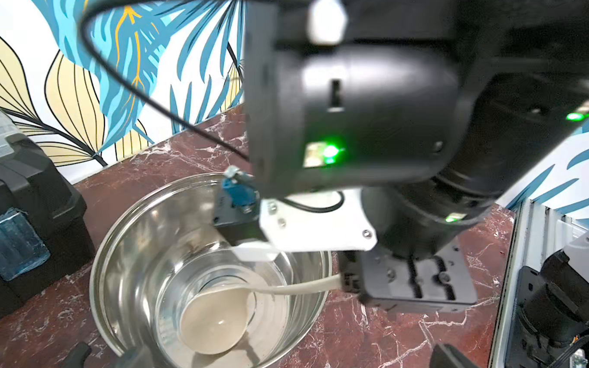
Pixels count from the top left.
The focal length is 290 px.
Okay, point (63, 316) versus point (423, 284): which one's closer to the camera? Point (423, 284)
Estimate the extra distance from the camera to point (206, 83) compared with point (112, 285). A rough figure will do. Write numbers in words. Seventeen inches
From the camera's point of view, which is nearer: point (443, 255) or point (482, 246)? Point (443, 255)
Given 3.8 inches, is point (325, 81) nearer the camera than that? Yes
Now find how far point (206, 83) is from point (443, 255). A rough figure will do. Write numbers in words. Twenty-eight inches
